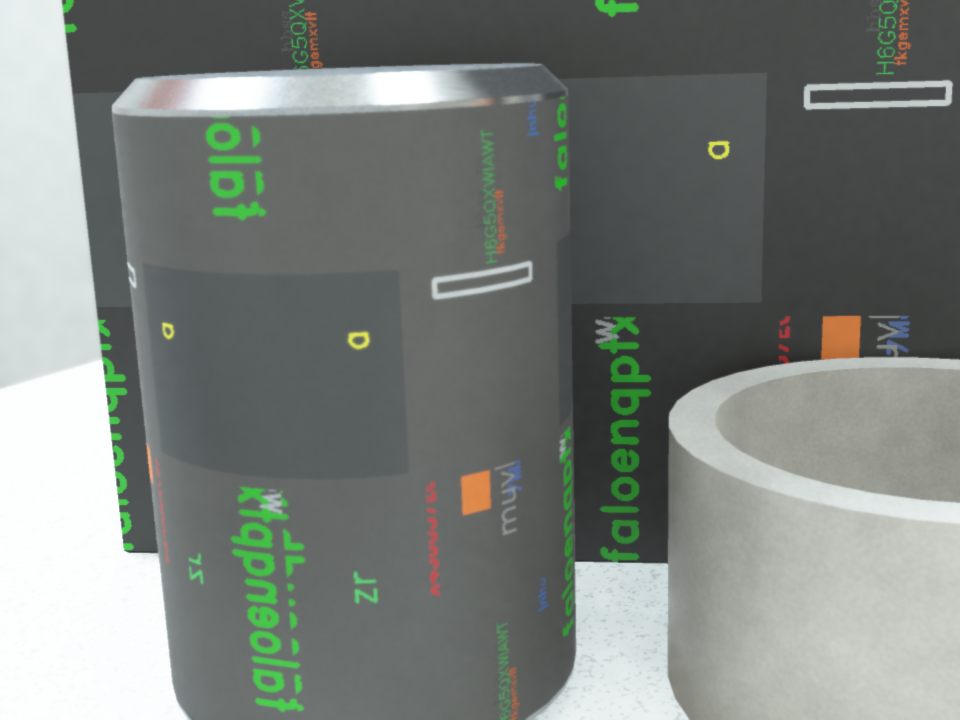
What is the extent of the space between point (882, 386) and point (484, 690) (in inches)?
4.21

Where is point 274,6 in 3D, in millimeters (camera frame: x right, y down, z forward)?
(-42, -73, 253)

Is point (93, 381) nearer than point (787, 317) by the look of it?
No

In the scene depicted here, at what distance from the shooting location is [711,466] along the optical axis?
19.3 cm

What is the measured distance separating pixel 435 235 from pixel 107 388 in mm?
132

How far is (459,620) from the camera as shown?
0.626 feet

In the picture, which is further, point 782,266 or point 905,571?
point 782,266

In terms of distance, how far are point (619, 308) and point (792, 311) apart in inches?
1.41

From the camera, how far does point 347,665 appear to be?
0.19m

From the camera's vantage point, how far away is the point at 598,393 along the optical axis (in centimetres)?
26.5

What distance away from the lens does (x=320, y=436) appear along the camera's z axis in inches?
7.05

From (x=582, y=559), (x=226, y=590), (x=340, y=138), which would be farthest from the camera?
(x=582, y=559)

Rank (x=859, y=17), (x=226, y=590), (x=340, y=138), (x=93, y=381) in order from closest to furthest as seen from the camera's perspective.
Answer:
(x=340, y=138) → (x=226, y=590) → (x=859, y=17) → (x=93, y=381)

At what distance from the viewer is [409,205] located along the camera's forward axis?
17.3cm

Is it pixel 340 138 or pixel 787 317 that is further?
pixel 787 317

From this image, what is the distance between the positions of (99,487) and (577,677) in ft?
0.54

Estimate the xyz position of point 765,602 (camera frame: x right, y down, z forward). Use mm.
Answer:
(44, 37, 187)

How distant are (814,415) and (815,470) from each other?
0.47 inches

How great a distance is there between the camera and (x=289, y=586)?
0.611ft

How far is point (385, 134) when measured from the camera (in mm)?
170

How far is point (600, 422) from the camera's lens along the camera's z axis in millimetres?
267

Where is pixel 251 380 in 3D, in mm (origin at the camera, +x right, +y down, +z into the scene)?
(-33, 3, 179)
